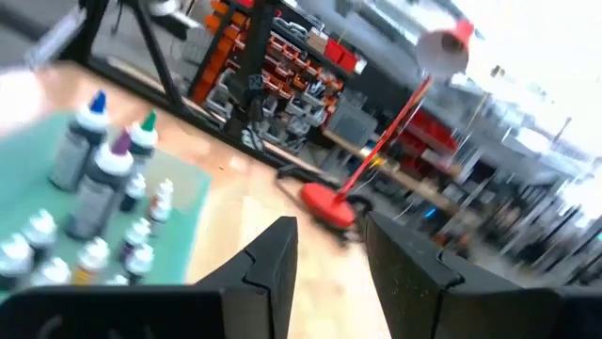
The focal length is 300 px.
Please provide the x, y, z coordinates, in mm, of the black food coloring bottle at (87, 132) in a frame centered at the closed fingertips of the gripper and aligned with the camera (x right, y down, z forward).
-238, -59, 208
